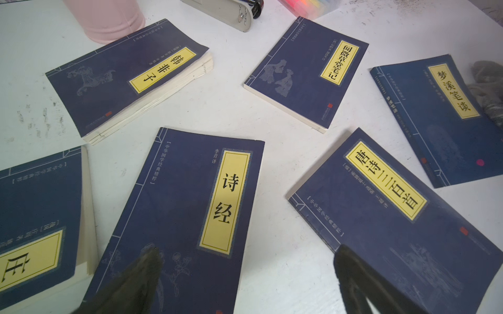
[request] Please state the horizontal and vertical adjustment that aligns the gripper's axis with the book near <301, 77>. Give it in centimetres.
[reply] 8.0 cm right and 6.5 cm up should do it.
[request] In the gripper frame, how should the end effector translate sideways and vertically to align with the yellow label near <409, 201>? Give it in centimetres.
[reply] The sideways and vertical offset from the gripper's axis to the yellow label near <409, 201> is 19.4 cm right and 5.4 cm down.
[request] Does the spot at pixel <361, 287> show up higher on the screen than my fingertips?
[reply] No.
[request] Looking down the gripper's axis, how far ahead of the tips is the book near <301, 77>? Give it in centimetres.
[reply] Still 23.0 cm.
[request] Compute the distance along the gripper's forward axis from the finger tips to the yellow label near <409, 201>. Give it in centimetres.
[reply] About 10.3 cm along the axis.
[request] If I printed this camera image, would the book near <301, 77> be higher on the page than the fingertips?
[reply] Yes.
